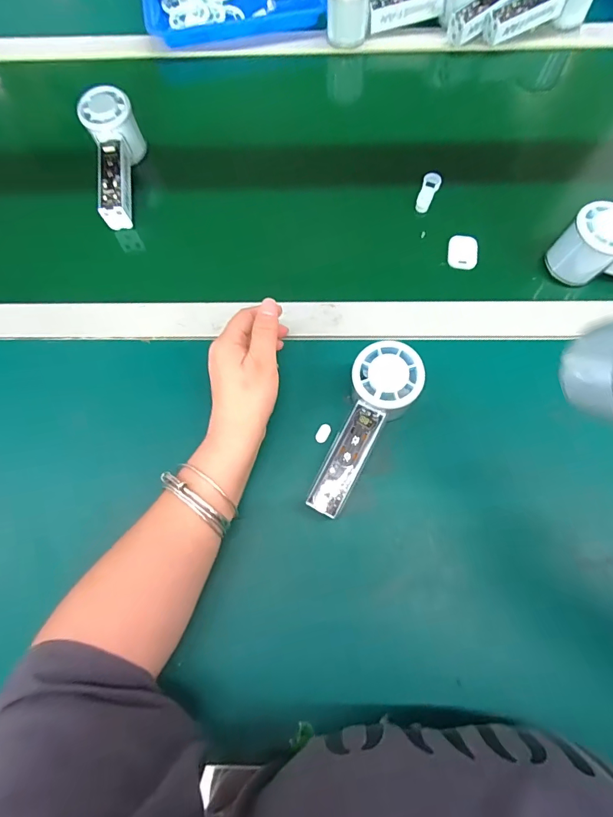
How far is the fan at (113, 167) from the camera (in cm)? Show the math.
Endpoints: (100, 86), (131, 229)
Actual size: about 17.2 cm
Size in the image = sqrt((131 - 100)^2 + (229 - 86)^2) = 146 px
Focal length: about 410 px
Distance = focal length * actual size / size in the image = 410 * 17.2 / 146 = 48.3 cm
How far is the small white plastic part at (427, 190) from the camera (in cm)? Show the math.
Endpoints: (435, 172), (421, 214)
Actual size: about 5.1 cm
Size in the image = sqrt((435 - 421)^2 + (214 - 172)^2) = 44 px
Distance = focal length * actual size / size in the image = 410 * 5.1 / 44 = 47.5 cm
